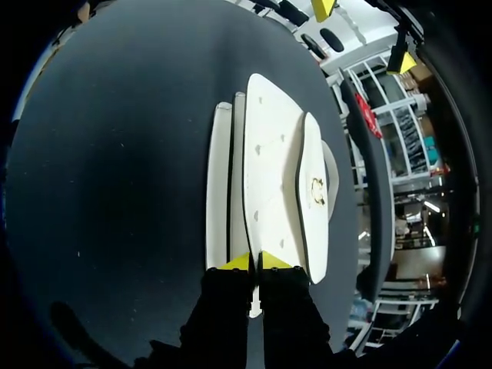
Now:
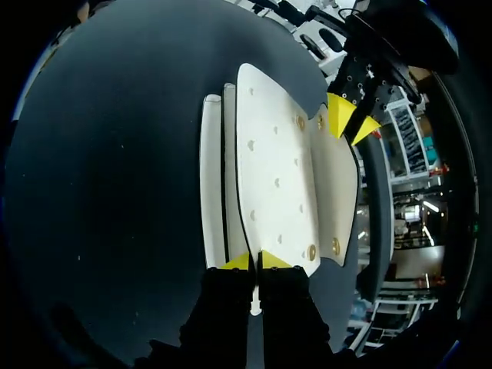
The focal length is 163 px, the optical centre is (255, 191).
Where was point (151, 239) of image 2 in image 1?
[153, 239]
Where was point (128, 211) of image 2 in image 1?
[130, 211]
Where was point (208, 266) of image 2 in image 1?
[208, 266]
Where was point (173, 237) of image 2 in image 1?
[174, 238]
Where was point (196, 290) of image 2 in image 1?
[197, 290]
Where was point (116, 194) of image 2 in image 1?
[117, 195]
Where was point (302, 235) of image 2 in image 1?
hidden
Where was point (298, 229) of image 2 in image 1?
hidden
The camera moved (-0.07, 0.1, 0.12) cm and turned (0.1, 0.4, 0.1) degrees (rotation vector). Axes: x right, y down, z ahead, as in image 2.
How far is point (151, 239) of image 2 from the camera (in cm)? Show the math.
Same point in image 1: (153, 239)
Lens distortion: too large to triangulate
Depth by eye ≈ 10.8 cm
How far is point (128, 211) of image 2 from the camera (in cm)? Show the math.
Same point in image 1: (130, 211)
Lens distortion: too large to triangulate
Depth by eye ≈ 10.0 cm
